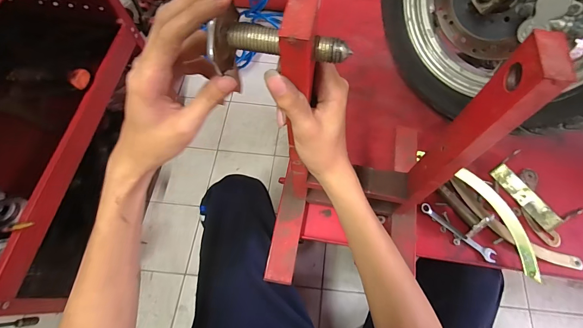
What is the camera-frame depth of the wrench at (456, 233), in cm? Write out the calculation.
Opposite edges: (420, 206), (495, 260)
True size across the view ~ 14.9 cm
Size in pixels = sqrt((495 - 420)**2 + (260 - 206)**2) = 92 px
Focal length ~ 310 px
Distance from the camera = focal length * true size / size in pixels = 310 * 14.9 / 92 = 50.2 cm
